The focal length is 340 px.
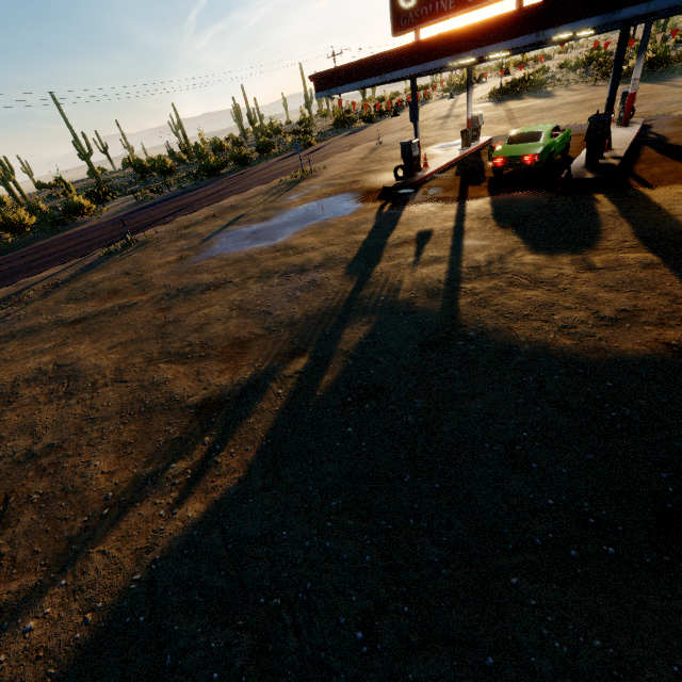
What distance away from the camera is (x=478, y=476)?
3.99 meters

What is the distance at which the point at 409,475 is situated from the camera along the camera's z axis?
421 cm

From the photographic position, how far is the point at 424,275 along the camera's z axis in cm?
818

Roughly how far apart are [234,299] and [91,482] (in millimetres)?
5314

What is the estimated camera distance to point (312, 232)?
12.7 meters

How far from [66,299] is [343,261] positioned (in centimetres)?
987

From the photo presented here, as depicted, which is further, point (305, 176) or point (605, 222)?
point (305, 176)

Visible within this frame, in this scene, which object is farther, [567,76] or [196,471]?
[567,76]

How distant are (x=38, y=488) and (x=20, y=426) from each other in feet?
6.96

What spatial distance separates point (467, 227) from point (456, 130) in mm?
22003

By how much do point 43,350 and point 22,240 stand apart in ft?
66.2

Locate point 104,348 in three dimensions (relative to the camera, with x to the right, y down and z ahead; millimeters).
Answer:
(-5851, 198, 8453)

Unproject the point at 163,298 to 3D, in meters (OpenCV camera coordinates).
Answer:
(-5.39, -1.28, 10.36)

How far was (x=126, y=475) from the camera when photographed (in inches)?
201

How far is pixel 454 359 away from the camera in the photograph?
569 cm

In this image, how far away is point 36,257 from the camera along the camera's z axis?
17.8 metres

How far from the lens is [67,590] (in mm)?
3918

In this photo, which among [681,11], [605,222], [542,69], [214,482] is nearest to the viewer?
[214,482]

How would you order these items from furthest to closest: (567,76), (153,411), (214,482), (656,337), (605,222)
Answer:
1. (567,76)
2. (605,222)
3. (153,411)
4. (656,337)
5. (214,482)

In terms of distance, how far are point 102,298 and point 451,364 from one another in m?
11.4

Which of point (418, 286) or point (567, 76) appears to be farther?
point (567, 76)

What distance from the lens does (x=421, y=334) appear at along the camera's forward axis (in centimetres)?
642

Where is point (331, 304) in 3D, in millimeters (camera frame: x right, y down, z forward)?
(-213, -863, 8000)
